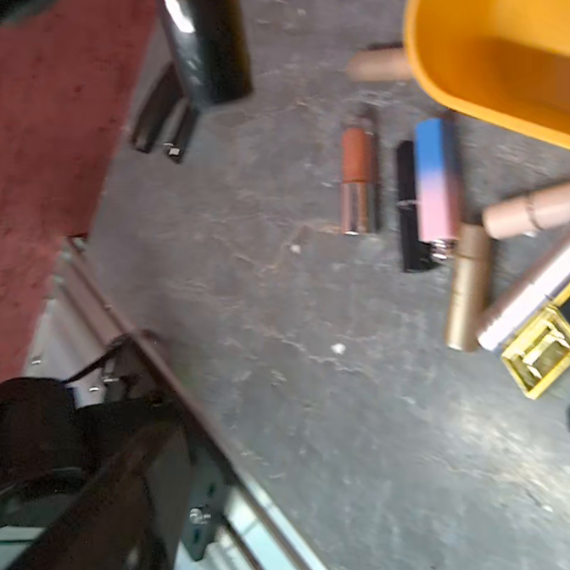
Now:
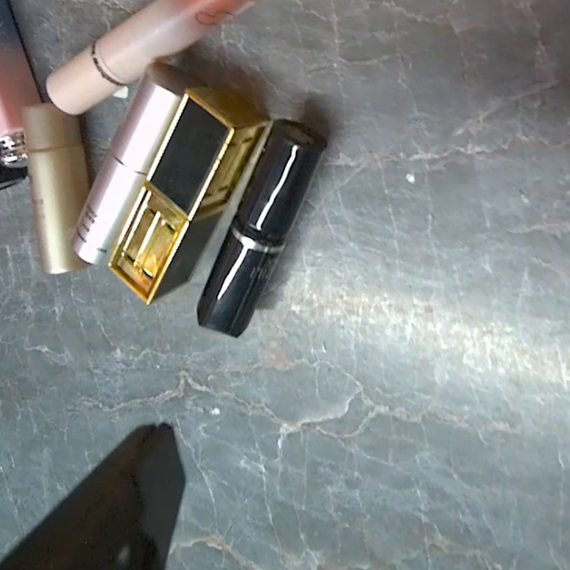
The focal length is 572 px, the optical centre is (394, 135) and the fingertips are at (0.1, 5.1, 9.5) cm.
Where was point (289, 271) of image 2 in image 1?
out of view
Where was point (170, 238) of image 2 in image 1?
[559, 353]
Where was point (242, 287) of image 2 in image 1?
out of view
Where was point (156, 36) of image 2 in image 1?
out of view
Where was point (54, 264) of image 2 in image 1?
[453, 340]
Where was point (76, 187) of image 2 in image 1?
[482, 291]
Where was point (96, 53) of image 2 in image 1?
[530, 202]
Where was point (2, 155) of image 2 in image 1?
[433, 252]
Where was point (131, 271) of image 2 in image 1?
[519, 366]
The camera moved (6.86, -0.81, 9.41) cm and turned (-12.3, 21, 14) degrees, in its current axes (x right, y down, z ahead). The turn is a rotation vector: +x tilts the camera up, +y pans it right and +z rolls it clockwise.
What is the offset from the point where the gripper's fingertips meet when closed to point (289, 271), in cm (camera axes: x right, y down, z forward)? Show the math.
Match in image 1: out of view, so can't triangulate
Depth by eye ≈ 21.7 cm
Right of the camera ≈ -4.0 cm
Down from the camera ≈ 4.8 cm
Offset = (right, down, depth) - fingertips = (-4.0, 4.8, 21.7) - (0.1, 5.1, 9.5) = (-4.1, -0.3, 12.2) cm
Would the fingertips close on that exact spot? no
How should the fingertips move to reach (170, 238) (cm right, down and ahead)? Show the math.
Match in image 1: (559, 353)
Lens distortion: small
Without the rotation = (559, 353) rotated by (12.3, -21, -14) degrees = (372, 197)
Shift in x = 372 - 170 = 202 px
Pixels from centre = 372 - 394 = -22 px
Depth = (focal length × move right - pixels from centre × move ahead) / shift = (572 × 6.86 - (-22) × 9.41) / 202 = (3923.92 - (-207.02)) / 202 = 4130.94 / 202 = 20.5 cm
Right of the camera ≈ -8.0 cm
Down from the camera ≈ 3.4 cm
Offset = (right, down, depth) - fingertips = (-8.0, 3.4, 20.5) - (0.1, 5.1, 9.5) = (-8.1, -1.7, 11.0) cm
Would the fingertips close on that exact spot? no
